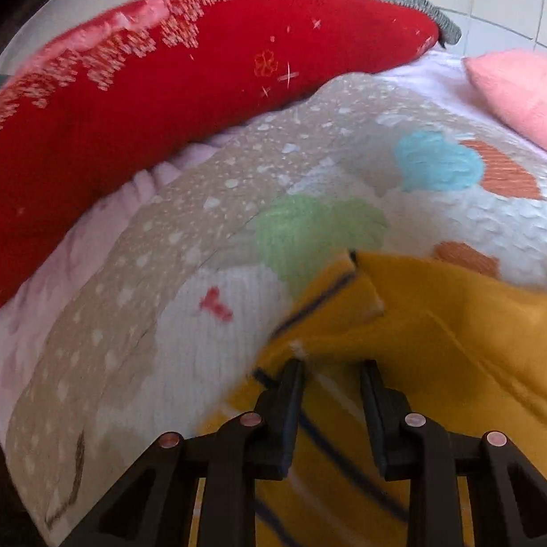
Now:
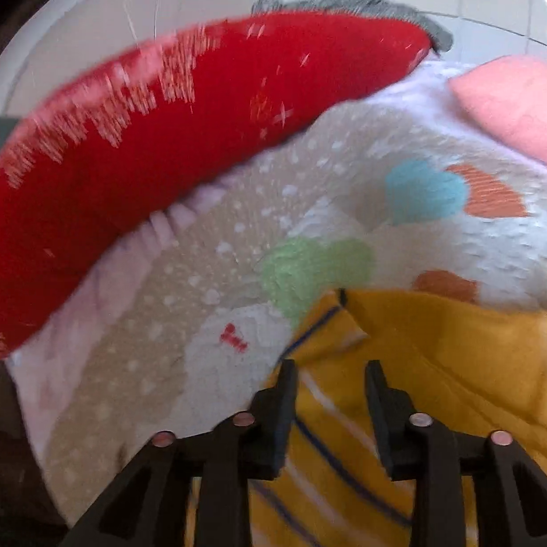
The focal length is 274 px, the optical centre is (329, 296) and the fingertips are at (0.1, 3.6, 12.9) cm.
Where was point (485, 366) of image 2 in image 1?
[515, 345]
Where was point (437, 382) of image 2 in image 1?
[465, 359]
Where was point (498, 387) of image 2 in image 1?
[529, 369]
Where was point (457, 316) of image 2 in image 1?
[484, 291]
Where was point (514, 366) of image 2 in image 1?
[543, 349]
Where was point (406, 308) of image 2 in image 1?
[429, 278]
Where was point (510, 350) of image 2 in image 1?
[539, 332]
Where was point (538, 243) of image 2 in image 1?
out of view
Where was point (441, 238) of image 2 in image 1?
[457, 209]
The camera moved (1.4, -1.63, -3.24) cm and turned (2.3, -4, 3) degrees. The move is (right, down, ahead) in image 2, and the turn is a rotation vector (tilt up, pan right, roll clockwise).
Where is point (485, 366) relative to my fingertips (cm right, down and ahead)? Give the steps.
In image 1: (515, 345)
Lens distortion: too large to triangulate
Estimated depth ≈ 15.1 cm
Right of the camera ≈ 10.0 cm
Down from the camera ≈ 4.5 cm
Offset = (right, down, depth) - fingertips = (10.0, 4.5, 15.1) - (0.1, 3.6, 12.9) = (9.9, 0.9, 2.2) cm
Would closing now pinch that exact spot? no
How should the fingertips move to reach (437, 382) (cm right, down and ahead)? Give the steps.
In image 1: (465, 359)
Lens distortion: too large to triangulate
Estimated depth ≈ 14.1 cm
Right of the camera ≈ 6.1 cm
Down from the camera ≈ 4.9 cm
Offset = (right, down, depth) - fingertips = (6.1, 4.9, 14.1) - (0.1, 3.6, 12.9) = (6.0, 1.3, 1.2) cm
Would closing now pinch that exact spot? no
